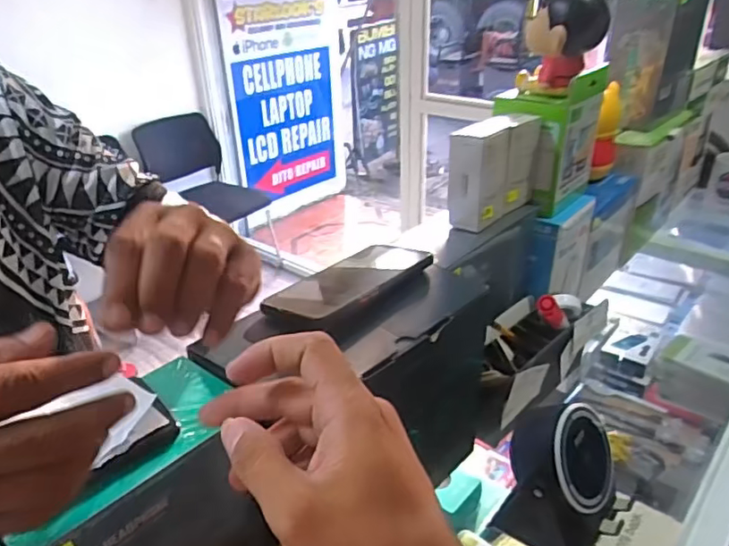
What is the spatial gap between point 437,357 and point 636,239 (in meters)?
0.721

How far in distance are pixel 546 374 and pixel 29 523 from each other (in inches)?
21.50

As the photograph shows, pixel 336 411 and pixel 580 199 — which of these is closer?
pixel 336 411

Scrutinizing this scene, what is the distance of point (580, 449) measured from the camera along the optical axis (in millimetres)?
493

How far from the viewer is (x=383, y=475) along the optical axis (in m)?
0.250

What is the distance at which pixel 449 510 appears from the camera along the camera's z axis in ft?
2.492

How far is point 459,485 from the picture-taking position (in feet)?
2.609

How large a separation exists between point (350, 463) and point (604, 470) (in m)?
0.357

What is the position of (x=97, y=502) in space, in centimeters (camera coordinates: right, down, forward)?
(-15.2, 13.1, 32.7)

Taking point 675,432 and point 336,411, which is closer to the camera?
point 336,411

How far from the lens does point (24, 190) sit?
55.8 cm

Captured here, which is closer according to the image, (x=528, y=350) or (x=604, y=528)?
(x=604, y=528)

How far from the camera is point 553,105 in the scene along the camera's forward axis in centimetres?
68.6

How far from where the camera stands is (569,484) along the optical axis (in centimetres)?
47.2

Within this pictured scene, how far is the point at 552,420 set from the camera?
1.602 ft

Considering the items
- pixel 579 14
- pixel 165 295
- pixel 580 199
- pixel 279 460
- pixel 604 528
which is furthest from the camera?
pixel 580 199

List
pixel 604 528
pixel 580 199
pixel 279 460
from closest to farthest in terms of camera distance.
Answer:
pixel 279 460 → pixel 604 528 → pixel 580 199

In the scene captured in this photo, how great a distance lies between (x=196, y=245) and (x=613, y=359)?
3.250 ft

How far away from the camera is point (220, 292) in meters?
0.328

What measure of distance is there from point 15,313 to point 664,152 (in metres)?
0.952

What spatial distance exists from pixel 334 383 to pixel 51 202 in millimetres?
441

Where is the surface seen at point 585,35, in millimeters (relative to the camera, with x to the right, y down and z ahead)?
(252, -271, 688)

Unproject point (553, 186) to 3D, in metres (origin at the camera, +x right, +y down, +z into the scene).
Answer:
(0.228, -0.104, 0.718)
